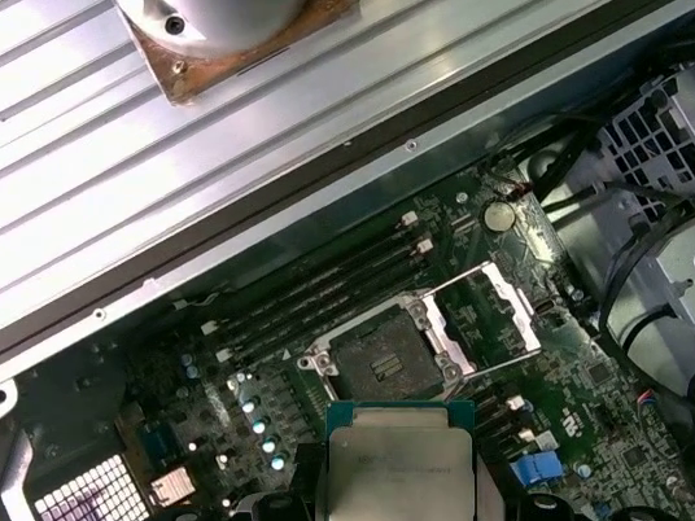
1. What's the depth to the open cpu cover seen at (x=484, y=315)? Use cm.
Around 33.9 cm.
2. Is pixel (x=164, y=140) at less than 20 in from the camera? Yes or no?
Yes
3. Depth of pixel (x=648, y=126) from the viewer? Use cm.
I'd say 29.4 cm.
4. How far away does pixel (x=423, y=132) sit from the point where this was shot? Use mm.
Approximately 199 mm.
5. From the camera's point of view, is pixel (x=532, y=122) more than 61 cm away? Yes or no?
No
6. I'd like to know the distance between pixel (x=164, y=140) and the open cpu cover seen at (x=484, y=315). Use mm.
That's roughly 260 mm.
